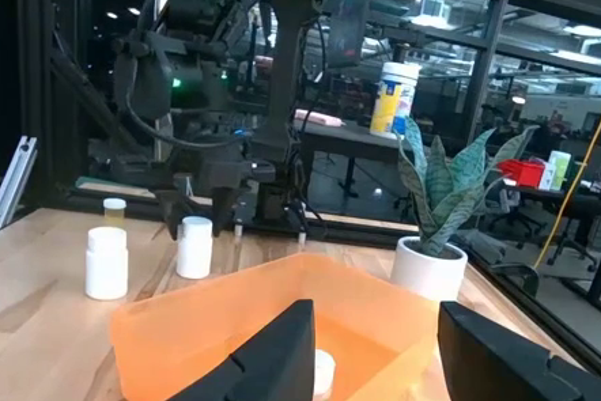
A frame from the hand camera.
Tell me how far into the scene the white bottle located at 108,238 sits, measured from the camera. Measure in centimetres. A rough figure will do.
Approximately 45 cm

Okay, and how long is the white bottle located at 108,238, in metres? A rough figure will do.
Approximately 0.08 m

